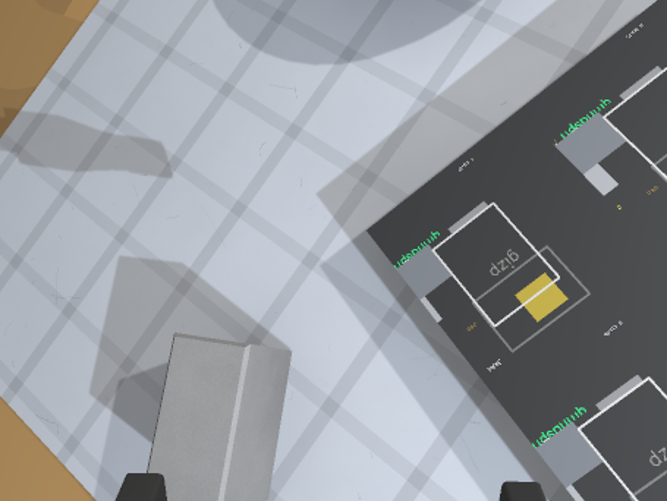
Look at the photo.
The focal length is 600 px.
**the spot at pixel 427,38 or the block at 219,425 nearer to camera
[1] the spot at pixel 427,38
[2] the block at 219,425**
2

**camera to the spot at pixel 340,299 distance pls
[1] 26 centimetres
[2] 12 centimetres
[3] 18 centimetres**
1

**Which is nearer in depth, the spot at pixel 25,321 or the spot at pixel 529,456?
[1] the spot at pixel 25,321
[2] the spot at pixel 529,456**
2

**In the actual world, the block at 219,425 is how far from the spot at pixel 340,299?
[1] 2 centimetres
[2] 8 centimetres
[3] 4 centimetres**
2

**Estimate depth: the spot at pixel 634,176.
[1] 32 centimetres
[2] 21 centimetres**
2

**How far from the camera would you say the spot at pixel 123,205 is?
[1] 63 centimetres
[2] 130 centimetres
[3] 15 centimetres
[4] 30 centimetres**
4

**Camera-to-spot at pixel 104,123 range?
[1] 50 centimetres
[2] 32 centimetres**
2

**how far is the spot at pixel 25,321 from the spot at pixel 123,205 in real life
[1] 8 centimetres
[2] 16 centimetres
[3] 32 centimetres
[4] 4 centimetres**
1

